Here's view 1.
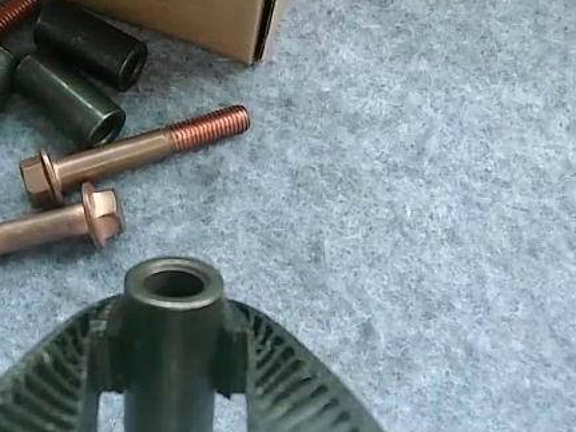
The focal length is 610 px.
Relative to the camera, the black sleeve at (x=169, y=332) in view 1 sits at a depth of 0.11 meters.
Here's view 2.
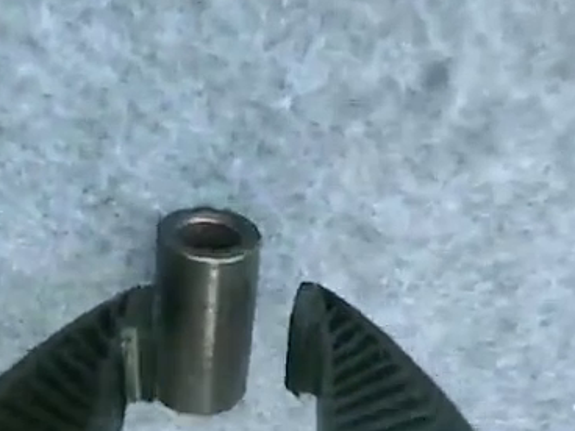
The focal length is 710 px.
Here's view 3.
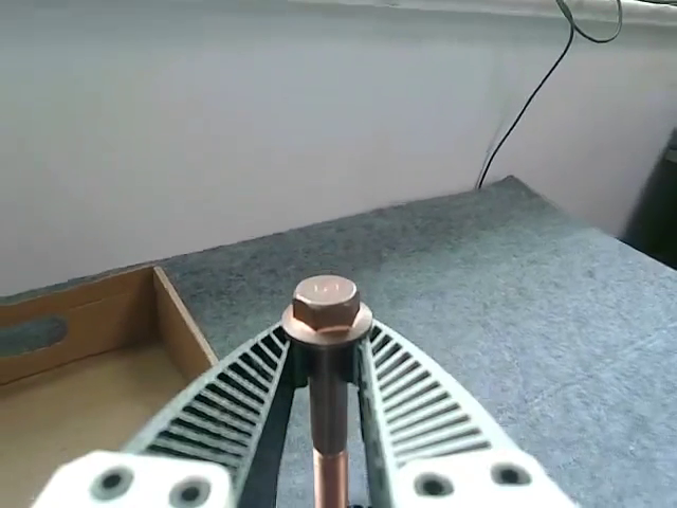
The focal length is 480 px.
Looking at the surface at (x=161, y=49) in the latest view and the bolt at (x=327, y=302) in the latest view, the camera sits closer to the bolt at (x=327, y=302) in the latest view.
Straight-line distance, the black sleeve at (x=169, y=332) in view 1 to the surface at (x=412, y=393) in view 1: 0.10 meters.
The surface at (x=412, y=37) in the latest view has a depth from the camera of 0.50 meters.
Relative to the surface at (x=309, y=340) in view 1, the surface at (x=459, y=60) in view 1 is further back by 0.04 meters.
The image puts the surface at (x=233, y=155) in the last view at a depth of 0.47 meters.
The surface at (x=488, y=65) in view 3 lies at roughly 0.58 meters from the camera.
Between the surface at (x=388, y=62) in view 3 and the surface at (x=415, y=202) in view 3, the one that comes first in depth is the surface at (x=388, y=62) in view 3.
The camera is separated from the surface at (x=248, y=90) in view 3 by 0.44 meters.
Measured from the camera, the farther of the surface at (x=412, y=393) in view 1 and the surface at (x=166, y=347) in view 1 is the surface at (x=412, y=393) in view 1.
